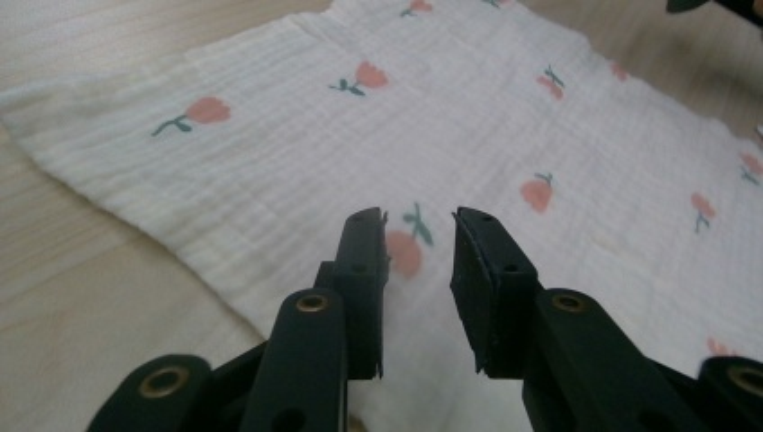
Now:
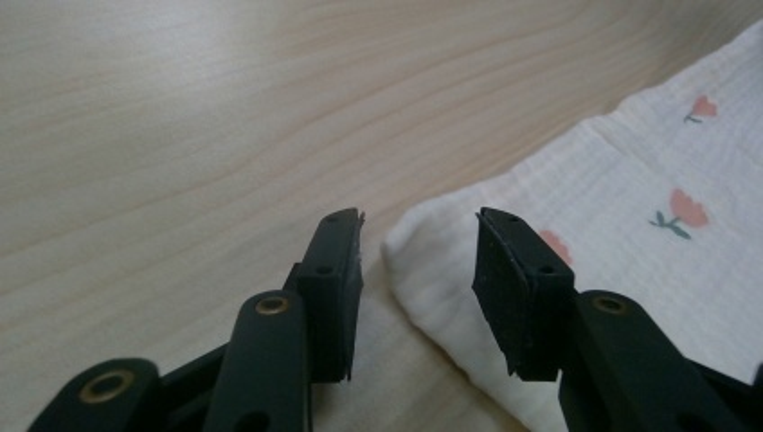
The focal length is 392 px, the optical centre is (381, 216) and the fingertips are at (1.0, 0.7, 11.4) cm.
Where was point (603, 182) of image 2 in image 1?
[290, 61]
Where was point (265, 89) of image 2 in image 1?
out of view
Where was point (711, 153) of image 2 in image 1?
[416, 37]
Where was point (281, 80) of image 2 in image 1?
out of view
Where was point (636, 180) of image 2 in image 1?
[327, 59]
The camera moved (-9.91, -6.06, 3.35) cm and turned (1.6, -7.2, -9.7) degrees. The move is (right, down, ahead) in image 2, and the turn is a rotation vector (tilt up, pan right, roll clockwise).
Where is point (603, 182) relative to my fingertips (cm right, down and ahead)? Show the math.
Match in image 1: (290, 61)
Lens distortion: small
Without the rotation = (290, 61) rotated by (-1.6, 7.2, 9.7) degrees = (367, 67)
Shift in x = 367 − 603 = -236 px
Pixels from centre = 367 − 381 = -14 px
Depth = (focal length × move right − pixels from centre × move ahead) / shift = (392 × (-9.91) − (-14) × 3.35) / (-236) = (-3884.72 − (-46.9)) / (-236) = -3837.82 / (-236) = 16.3 cm
Right of the camera = (x − centre x) × depth / focal length = (603 − 381) × 16.3 / 392 = 9.2 cm
Down from the camera = (y − centre y) × depth / focal length = (182 − 216) × 16.3 / 392 = -1.4 cm
Offset = (right, down, depth) − fingertips = (9.2, -1.4, 16.3) − (1.0, 0.7, 11.4) = (8.2, -2.1, 4.9) cm
Between the fingers? no
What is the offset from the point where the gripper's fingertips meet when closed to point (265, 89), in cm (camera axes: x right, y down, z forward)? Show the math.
Match in image 1: out of view, so can't triangulate
Estimated depth ≈ 14.3 cm
Right of the camera = (x − centre x) × depth / focal length = (265 − 381) × 14.3 / 392 = -4.2 cm
Down from the camera = (y − centre y) × depth / focal length = (89 − 216) × 14.3 / 392 = -4.6 cm
Offset = (right, down, depth) − fingertips = (-4.2, -4.6, 14.3) − (1.0, 0.7, 11.4) = (-5.2, -5.3, 2.9) cm
Between the fingers? no
